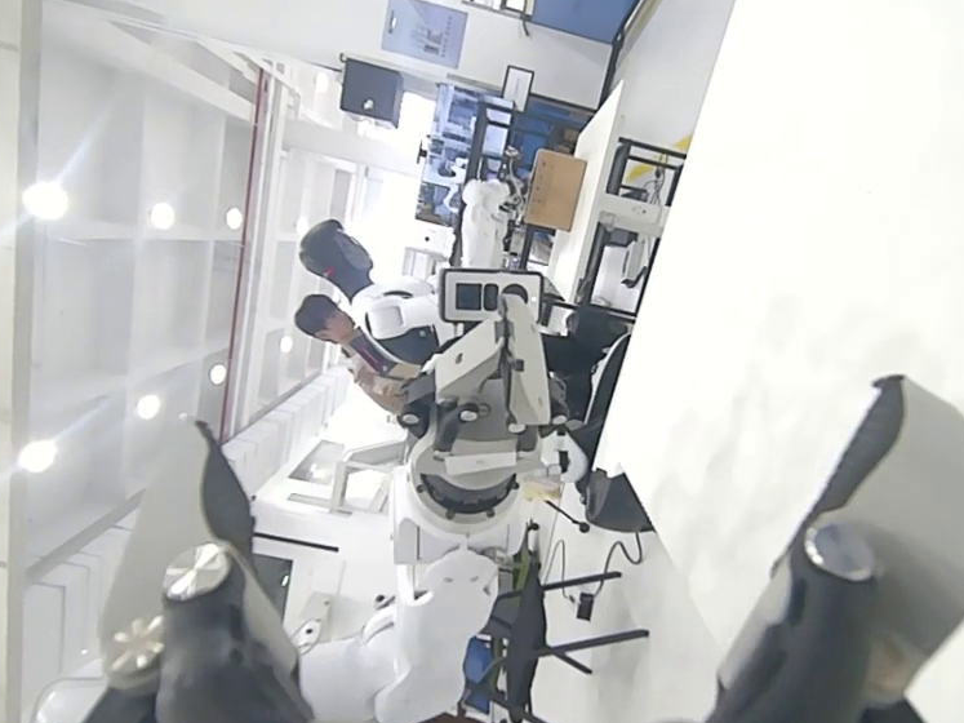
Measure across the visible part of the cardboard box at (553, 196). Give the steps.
Physical size ≈ 22.4 cm
Opposite edges: (546, 227), (563, 154)
Size in pixels = √((563 - 546)² + (227 - 154)²) = 75 px
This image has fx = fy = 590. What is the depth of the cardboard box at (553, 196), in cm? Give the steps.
Depth = focal length × physical size / size in pixels = 590 × 22.4 / 75 = 176.2 cm
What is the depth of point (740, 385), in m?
0.409
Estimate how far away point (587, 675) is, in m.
2.724
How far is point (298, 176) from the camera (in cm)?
546.6
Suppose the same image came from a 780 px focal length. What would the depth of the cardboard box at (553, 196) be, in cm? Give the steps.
Depth = focal length × physical size / size in pixels = 780 × 22.4 / 75 = 233.0 cm
